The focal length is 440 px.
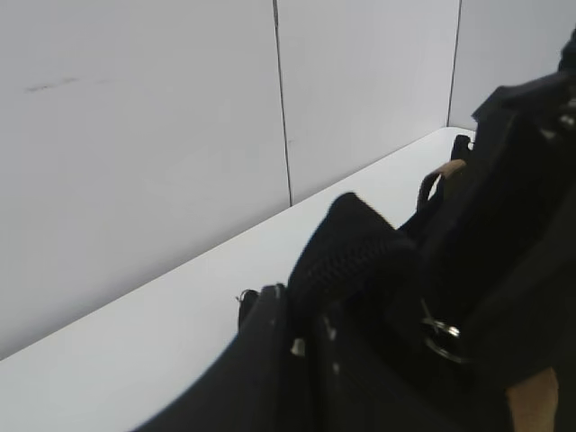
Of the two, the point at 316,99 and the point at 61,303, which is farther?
the point at 316,99

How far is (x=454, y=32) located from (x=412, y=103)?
0.156 m

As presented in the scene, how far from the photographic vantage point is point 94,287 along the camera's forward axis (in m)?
0.481

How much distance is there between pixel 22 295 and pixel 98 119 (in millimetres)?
185

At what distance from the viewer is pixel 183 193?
1.710 feet

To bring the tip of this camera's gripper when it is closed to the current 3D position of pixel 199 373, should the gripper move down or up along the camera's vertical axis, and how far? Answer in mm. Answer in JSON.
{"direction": "down", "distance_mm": 118}

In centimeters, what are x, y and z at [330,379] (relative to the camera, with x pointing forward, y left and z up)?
(7.6, -0.7, -3.0)

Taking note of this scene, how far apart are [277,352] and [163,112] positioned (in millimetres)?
426

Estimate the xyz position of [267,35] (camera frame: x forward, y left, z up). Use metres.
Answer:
(0.534, 0.024, 0.199)

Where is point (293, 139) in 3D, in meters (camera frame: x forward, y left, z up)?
(0.623, -0.008, 0.087)

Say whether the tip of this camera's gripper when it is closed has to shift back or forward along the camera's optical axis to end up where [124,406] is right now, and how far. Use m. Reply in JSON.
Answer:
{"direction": "forward", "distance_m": 0.243}

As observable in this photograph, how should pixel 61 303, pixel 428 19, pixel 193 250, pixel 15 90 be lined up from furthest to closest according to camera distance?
pixel 428 19 > pixel 193 250 > pixel 61 303 > pixel 15 90

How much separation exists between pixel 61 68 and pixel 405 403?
1.365 feet

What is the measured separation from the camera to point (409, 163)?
74.4 cm

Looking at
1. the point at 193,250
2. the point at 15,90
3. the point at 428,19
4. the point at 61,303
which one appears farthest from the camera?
the point at 428,19

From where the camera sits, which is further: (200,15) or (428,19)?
(428,19)

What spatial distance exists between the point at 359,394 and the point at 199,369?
1.152 feet

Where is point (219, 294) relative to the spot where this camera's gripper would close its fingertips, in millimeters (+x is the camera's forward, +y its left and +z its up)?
(357, 76, -69)

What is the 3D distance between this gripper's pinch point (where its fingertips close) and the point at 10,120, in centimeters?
36.3

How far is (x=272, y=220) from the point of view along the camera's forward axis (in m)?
0.607

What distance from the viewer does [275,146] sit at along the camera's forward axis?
60.0 centimetres

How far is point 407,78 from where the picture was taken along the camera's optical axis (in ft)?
2.511

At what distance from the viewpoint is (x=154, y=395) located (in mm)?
370

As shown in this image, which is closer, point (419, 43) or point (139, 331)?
point (139, 331)

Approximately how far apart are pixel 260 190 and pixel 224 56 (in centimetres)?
18.5

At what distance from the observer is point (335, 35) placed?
2.013 ft

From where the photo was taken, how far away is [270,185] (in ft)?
2.025
